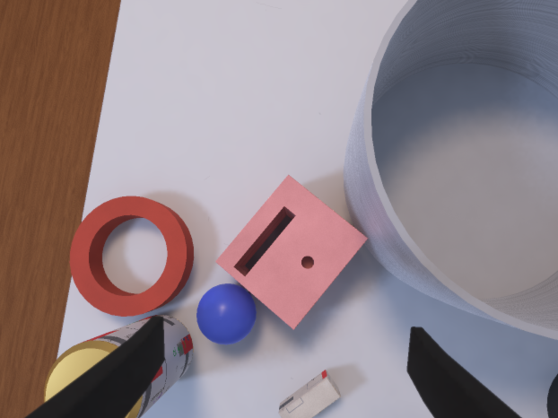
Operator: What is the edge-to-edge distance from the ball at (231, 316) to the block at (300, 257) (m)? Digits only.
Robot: 0.007
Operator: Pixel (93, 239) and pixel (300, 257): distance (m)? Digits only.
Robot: 0.202
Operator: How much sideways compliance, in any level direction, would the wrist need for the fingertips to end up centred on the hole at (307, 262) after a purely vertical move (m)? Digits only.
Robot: 0.035
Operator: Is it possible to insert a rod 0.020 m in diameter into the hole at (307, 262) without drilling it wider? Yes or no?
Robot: no
